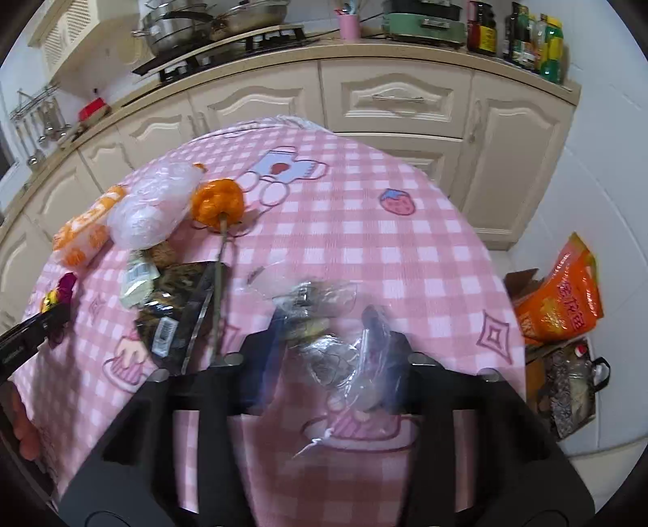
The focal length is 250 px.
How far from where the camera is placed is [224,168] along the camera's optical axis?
0.818 ft

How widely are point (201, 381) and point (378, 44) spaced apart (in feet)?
2.237

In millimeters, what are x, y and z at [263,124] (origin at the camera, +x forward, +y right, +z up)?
(313, -88, 175)

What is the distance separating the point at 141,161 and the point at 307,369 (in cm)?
106.1

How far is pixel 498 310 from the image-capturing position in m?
0.118

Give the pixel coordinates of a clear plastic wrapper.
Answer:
(324, 324)

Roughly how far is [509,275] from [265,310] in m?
0.857

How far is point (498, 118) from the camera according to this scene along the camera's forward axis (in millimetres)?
521

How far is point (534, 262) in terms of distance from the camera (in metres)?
0.746

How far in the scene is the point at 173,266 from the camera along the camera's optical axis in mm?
150

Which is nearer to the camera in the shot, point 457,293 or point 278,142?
point 457,293

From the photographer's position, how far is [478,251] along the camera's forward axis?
0.146 meters

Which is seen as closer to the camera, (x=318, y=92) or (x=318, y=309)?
(x=318, y=309)

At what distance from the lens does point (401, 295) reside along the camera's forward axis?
13.4cm

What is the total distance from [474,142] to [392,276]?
697mm

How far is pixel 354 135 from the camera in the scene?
0.661 meters

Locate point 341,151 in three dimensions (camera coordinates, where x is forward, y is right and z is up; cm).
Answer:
(24.2, 1.6, 10.0)

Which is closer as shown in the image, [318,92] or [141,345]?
[141,345]
